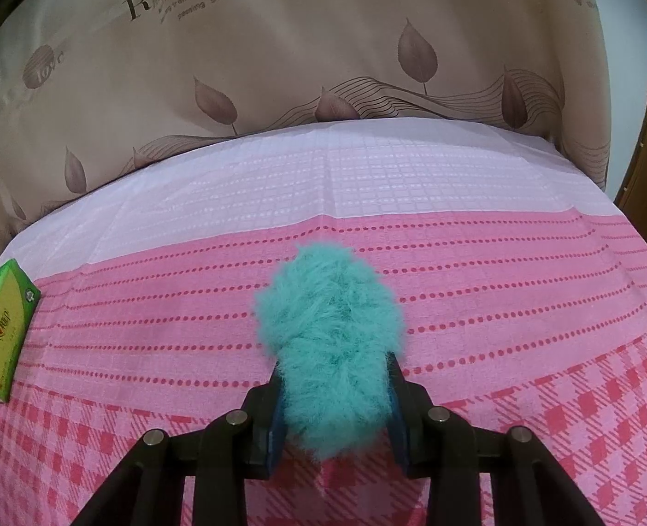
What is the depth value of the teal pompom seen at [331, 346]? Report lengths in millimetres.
Estimated at 119 mm.
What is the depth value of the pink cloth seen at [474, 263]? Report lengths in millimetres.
Estimated at 163 mm.
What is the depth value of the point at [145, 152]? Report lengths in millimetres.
Estimated at 360 mm.
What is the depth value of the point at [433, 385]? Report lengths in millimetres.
Estimated at 115 mm.
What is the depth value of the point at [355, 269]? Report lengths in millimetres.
Estimated at 151 mm.
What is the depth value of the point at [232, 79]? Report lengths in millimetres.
Estimated at 306 mm.
